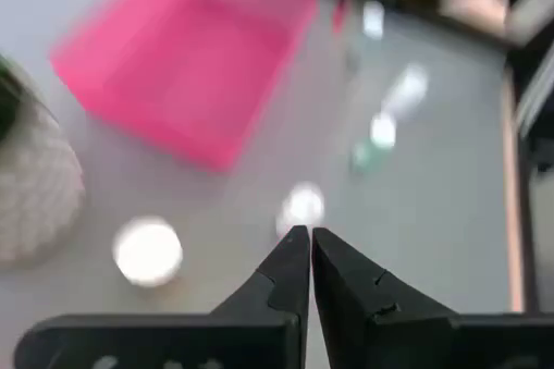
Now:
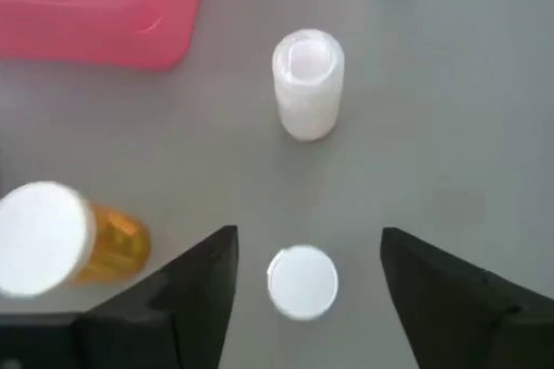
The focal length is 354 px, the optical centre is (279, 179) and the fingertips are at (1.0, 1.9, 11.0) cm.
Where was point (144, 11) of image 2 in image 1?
[217, 148]
